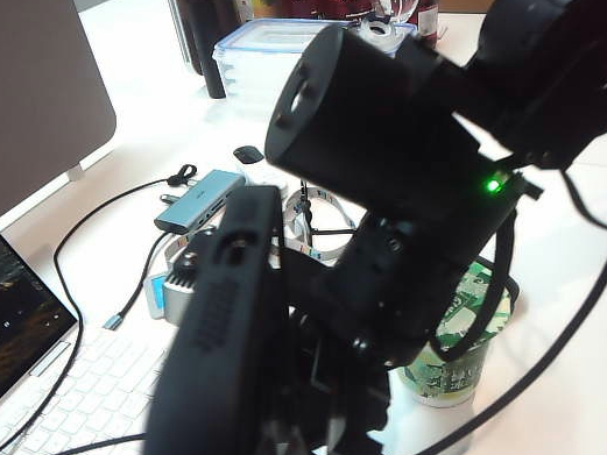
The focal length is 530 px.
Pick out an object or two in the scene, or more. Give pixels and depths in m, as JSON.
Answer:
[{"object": "plastic box", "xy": [277, 48], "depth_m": 0.774}, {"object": "grey hub", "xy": [202, 199], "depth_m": 0.657}]

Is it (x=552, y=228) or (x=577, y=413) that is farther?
(x=552, y=228)

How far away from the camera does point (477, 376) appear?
0.39 m

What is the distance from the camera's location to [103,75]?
3.683 ft

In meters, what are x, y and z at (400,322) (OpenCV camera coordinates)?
(0.045, 0.044, 0.242)

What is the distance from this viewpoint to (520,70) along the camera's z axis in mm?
195

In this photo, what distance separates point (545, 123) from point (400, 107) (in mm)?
56

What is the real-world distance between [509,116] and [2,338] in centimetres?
45.4

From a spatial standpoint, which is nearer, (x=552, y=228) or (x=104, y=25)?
(x=552, y=228)

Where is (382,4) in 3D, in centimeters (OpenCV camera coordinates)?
(13.8, -38.8, 93.6)

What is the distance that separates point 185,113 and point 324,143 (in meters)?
0.77

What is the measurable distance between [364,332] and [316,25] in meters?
0.69

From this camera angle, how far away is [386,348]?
0.24 m

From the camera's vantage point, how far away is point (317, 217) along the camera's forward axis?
2.048ft

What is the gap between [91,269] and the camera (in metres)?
0.60

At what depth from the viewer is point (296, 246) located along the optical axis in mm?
566

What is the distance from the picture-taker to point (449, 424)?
1.291ft

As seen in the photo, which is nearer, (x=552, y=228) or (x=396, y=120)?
(x=396, y=120)
